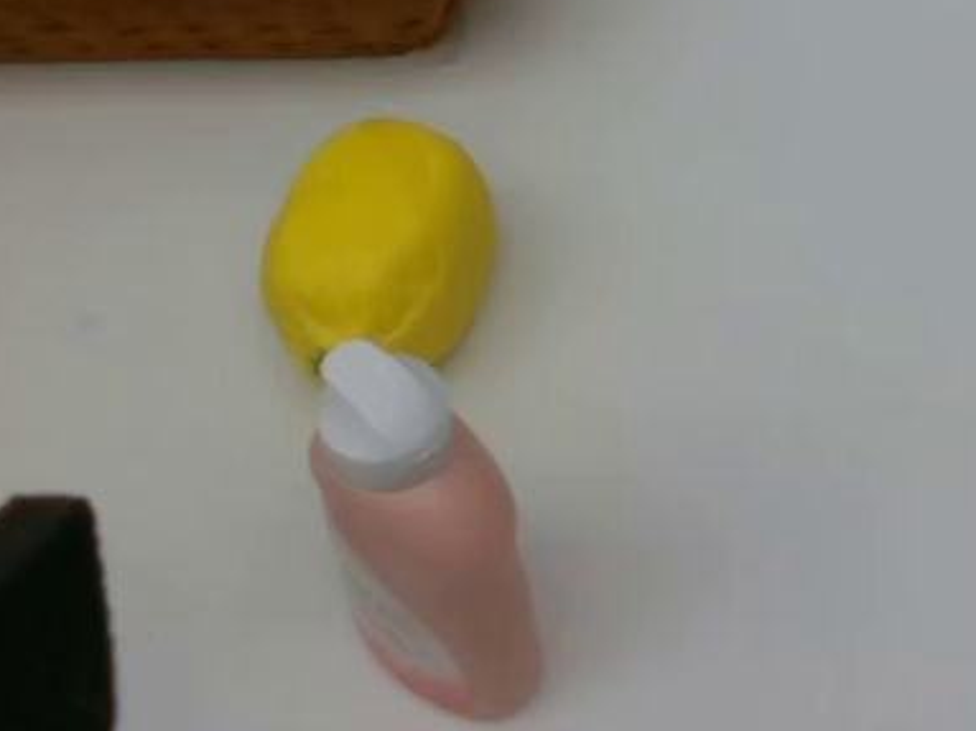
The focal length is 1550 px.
In which direction and by how much should the end effector translate sideways to align with the lemon near x=378, y=253? I need it in m. Return JSON. Use signs: + is right.
Answer:
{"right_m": -0.056}
In which direction and by how much should the end effector translate sideways to align with the pink bottle near x=419, y=495? I need it in m. Return JSON. Positive means right.
Answer:
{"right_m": -0.036}
how far do I still have to push forward to be even with the pink bottle near x=419, y=495
I need it in m. Return JSON.
Answer:
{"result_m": 0.180}
Can you tell how far the lemon near x=378, y=253 is from the camera? I need it in m. Return JSON.
Answer:
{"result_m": 0.435}
